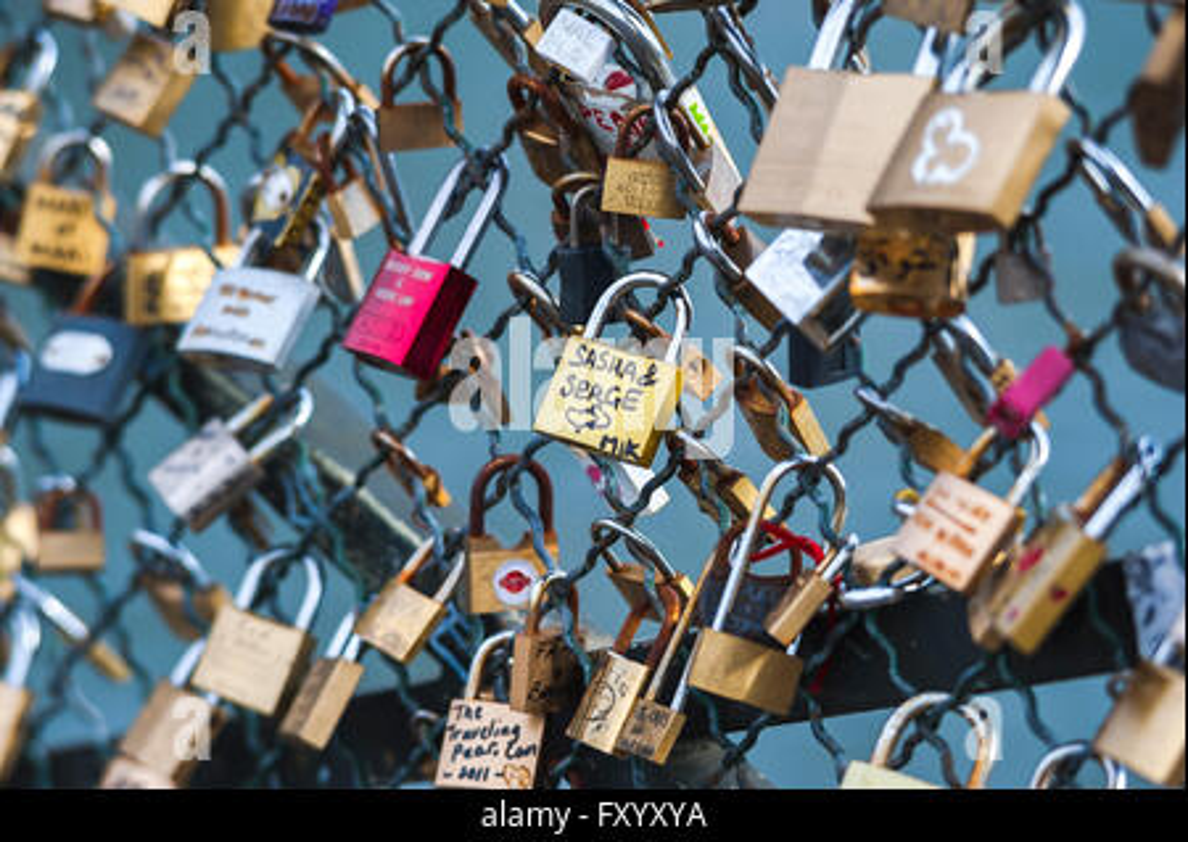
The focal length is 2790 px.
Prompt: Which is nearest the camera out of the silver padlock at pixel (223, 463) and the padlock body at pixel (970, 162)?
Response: the padlock body

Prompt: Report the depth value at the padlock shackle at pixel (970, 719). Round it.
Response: about 80 cm

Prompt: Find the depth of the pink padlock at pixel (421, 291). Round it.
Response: about 91 cm

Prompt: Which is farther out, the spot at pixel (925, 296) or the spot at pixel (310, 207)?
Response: the spot at pixel (310, 207)

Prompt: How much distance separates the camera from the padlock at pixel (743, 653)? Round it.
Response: about 83 cm

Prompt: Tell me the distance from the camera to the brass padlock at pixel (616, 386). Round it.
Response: about 84 cm

